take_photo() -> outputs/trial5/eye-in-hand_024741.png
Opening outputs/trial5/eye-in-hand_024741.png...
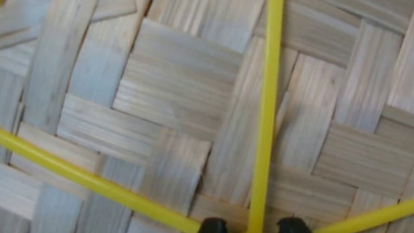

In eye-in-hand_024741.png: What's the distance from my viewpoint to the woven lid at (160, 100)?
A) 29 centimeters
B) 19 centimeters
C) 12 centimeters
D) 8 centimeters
C
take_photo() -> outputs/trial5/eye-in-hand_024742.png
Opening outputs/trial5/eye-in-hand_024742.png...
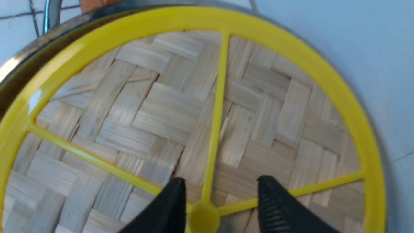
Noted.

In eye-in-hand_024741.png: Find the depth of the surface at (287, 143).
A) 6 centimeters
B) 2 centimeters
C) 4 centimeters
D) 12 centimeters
D
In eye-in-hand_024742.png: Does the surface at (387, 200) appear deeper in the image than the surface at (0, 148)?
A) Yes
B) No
A
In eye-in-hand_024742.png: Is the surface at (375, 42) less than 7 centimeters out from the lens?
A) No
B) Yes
A
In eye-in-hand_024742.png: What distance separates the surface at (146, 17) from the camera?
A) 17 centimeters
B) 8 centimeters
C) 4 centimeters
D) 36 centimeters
A
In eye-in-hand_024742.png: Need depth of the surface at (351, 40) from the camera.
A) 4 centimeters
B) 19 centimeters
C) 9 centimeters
B
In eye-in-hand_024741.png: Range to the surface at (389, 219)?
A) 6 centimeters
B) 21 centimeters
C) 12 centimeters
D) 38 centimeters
C
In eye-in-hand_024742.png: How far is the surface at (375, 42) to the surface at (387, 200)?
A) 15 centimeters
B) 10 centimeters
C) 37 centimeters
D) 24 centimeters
B
